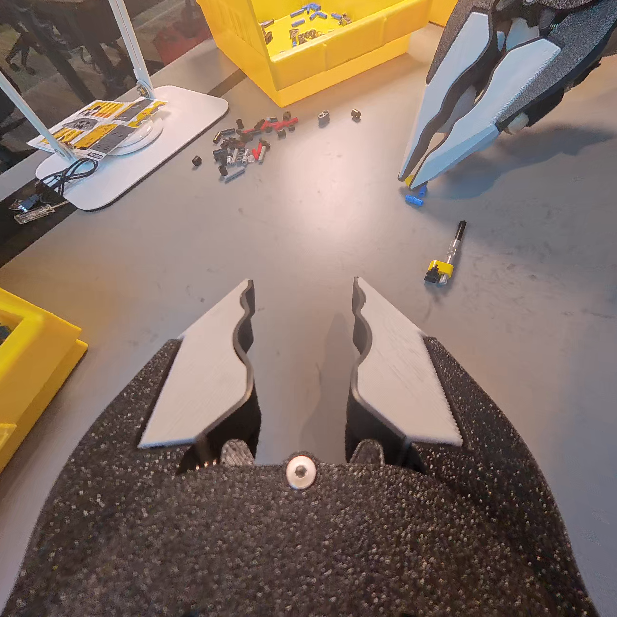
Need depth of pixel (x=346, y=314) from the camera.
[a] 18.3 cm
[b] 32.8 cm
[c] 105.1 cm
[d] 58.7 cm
[a] 18.3 cm
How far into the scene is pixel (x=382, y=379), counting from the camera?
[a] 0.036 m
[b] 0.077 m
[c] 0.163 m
[b] 0.077 m
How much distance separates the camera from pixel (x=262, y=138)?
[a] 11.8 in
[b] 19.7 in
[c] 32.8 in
[a] 11.8 in
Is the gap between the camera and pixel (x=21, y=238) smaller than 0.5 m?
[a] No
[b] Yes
[b] Yes
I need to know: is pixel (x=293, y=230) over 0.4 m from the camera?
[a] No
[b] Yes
[a] No
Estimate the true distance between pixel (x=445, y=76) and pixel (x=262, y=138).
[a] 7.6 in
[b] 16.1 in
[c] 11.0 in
[a] 7.6 in
